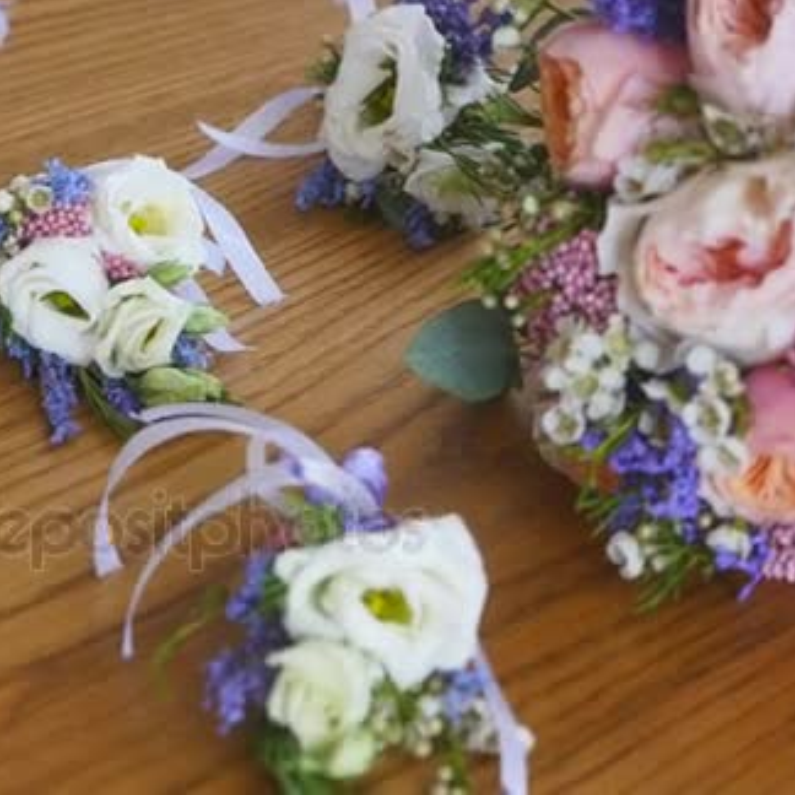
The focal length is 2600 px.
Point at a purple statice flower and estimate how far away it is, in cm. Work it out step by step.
Location: (249, 656)
Opposite edges: (226, 732), (266, 553)
Apparent size = √((266 − 226)² + (732 − 553)²) = 183 px
Actual size ≈ 4.9 cm
Depth = focal length × actual size ÷ apparent size = 2600 × 4.9 ÷ 183 = 69.6 cm
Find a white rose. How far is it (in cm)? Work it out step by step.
Location: (391, 595)
Opposite edges: (288, 587), (484, 602)
Apparent size = √((484 − 288)² + (602 − 587)²) = 197 px
Actual size ≈ 5.2 cm
Depth = focal length × actual size ÷ apparent size = 2600 × 5.2 ÷ 197 = 68.6 cm
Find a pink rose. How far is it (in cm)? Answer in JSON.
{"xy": [737, 253], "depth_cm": 69.0}
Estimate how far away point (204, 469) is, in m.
0.79
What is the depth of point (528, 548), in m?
0.76
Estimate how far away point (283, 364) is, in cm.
82.2
